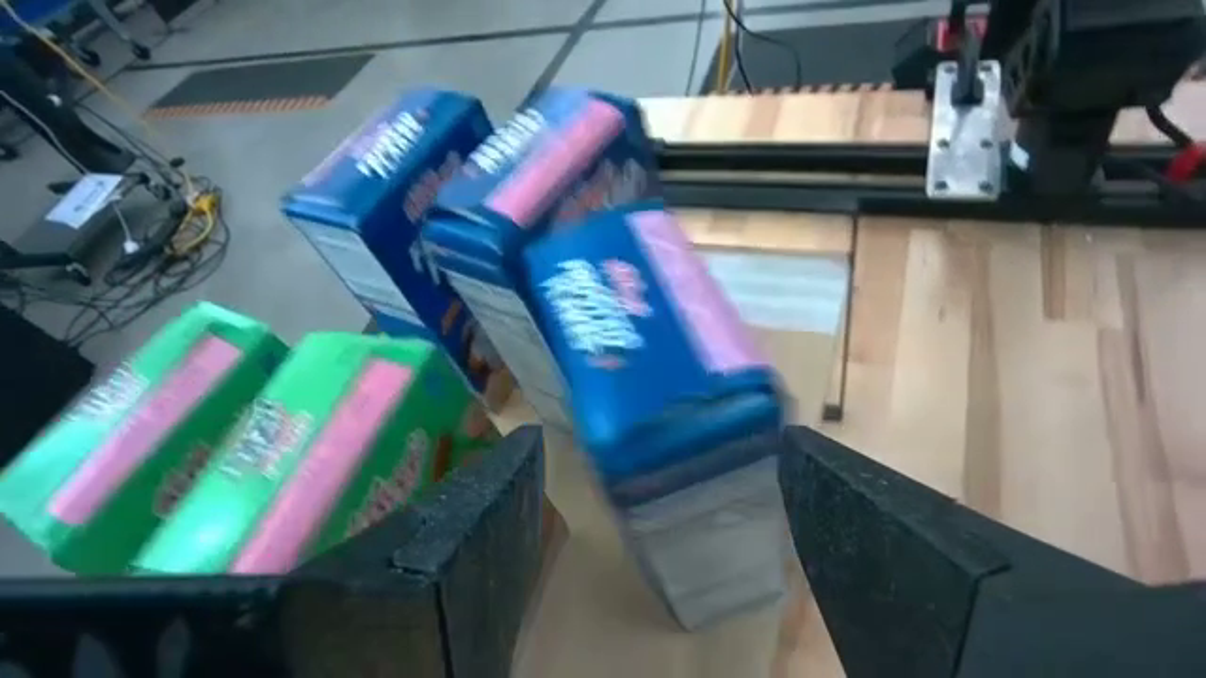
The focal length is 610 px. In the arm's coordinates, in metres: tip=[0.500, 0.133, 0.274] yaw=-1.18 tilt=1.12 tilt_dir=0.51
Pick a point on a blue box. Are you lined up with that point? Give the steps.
Blue box: at (649, 385)
Spot straight below the gripper: (734, 660)
Error right in the picture ≈ -0.002 m
Error up in the picture ≈ 0.016 m
Picture right, in the arm's axes = (cos(yaw), sin(yaw)) = (cos(-1.18), sin(-1.18)) = (0.381, -0.925)
Picture up, in the arm's axes = (-sin(yaw), cos(yaw)) = (0.925, 0.381)
Move = error right × picture right + error up × picture up = -0.002 × (0.381, -0.925) + 0.016 × (0.925, 0.381) = (0.014, 0.008) m
Goal = tip + move = (0.500, 0.133) + (0.014, 0.008) = (0.514, 0.141) m
Distance to move = √(0.014² + 0.008²) = 0.016 m
Lined up (within 0.02 m)? 0.016 < 0.02, so yes
